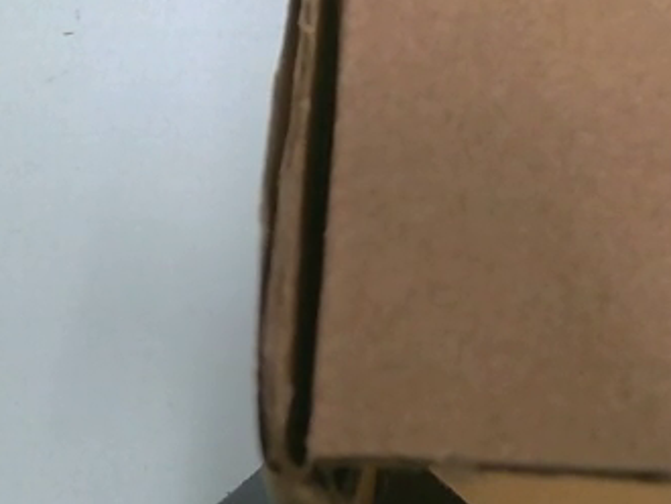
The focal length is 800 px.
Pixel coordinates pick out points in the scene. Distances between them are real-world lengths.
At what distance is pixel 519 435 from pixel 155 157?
223 mm

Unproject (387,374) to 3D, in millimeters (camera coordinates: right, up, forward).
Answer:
(4, -10, 65)

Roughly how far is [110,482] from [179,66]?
0.144 meters

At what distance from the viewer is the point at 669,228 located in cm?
7.1

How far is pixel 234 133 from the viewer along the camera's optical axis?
0.891ft

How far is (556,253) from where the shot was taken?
0.229 feet

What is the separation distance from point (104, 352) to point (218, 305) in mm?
37

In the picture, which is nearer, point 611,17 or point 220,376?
point 611,17

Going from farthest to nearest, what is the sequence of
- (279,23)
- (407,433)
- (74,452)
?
(279,23)
(74,452)
(407,433)

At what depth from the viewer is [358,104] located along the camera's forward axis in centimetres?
7.6

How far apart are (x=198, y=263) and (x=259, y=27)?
9.4cm

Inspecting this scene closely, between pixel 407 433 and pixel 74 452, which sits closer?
pixel 407 433

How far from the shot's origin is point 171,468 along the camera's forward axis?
0.223 metres

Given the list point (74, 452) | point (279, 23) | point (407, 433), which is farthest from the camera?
point (279, 23)

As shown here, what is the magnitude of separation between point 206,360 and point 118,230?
5.3 cm

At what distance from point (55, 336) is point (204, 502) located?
0.069 meters

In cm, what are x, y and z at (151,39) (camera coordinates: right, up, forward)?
(-6.5, 7.4, 28.8)

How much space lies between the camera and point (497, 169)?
7.3cm

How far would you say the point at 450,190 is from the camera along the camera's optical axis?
72 mm

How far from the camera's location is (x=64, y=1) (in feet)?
0.970

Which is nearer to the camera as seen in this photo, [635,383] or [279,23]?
[635,383]

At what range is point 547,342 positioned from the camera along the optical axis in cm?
6.6

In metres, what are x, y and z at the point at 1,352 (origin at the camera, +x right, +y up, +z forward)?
(-0.100, -0.030, 0.238)
